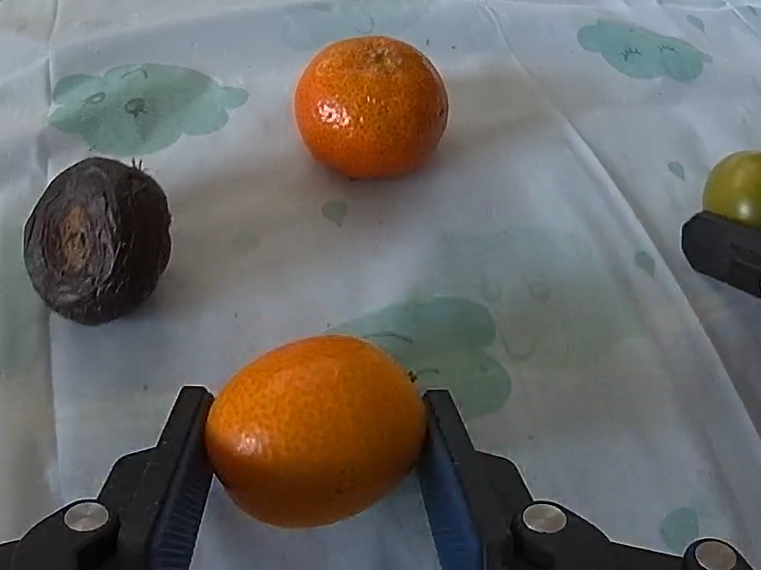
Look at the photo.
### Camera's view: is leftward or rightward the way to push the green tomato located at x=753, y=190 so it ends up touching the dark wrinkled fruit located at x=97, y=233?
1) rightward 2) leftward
2

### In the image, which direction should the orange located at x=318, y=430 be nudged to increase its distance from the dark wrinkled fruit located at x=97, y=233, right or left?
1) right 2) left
1

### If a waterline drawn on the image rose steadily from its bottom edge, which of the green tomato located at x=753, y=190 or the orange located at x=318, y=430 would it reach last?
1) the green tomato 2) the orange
1

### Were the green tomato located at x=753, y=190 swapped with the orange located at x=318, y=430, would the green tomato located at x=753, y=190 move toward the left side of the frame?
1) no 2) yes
2

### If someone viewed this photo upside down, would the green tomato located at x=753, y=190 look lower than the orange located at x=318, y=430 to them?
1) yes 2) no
1

